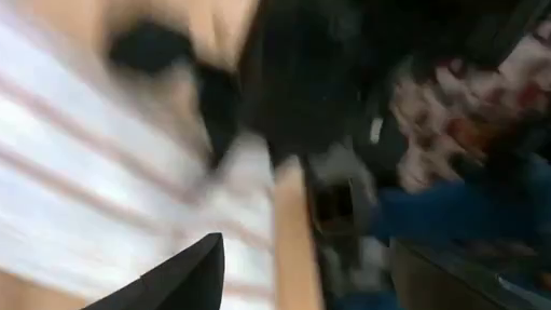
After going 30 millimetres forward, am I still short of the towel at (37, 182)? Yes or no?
yes
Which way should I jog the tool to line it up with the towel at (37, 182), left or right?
left
